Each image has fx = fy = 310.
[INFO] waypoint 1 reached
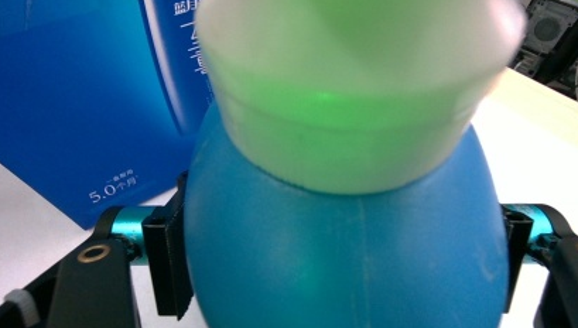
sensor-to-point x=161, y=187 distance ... 0.235 m
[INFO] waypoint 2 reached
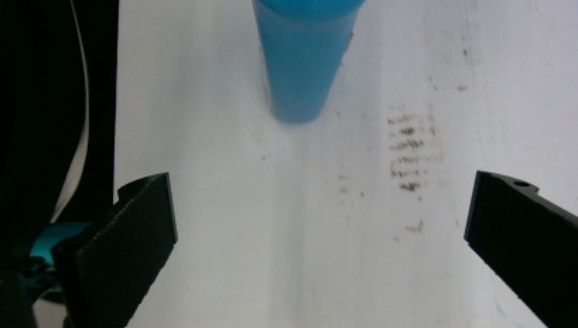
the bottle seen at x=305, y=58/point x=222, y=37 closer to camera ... The bottle seen at x=305, y=58
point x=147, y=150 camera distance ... 0.246 m
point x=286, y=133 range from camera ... 0.249 m
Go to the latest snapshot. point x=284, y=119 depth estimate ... 0.240 m
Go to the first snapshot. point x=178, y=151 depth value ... 0.222 m
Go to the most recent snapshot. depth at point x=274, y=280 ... 0.238 m
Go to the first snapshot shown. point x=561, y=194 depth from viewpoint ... 0.228 m
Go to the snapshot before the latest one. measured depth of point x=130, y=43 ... 0.156 m
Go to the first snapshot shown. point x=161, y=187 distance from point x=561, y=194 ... 0.300 m
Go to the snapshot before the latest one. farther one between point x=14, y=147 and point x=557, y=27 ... Point x=557, y=27
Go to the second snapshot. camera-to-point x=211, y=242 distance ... 0.240 m
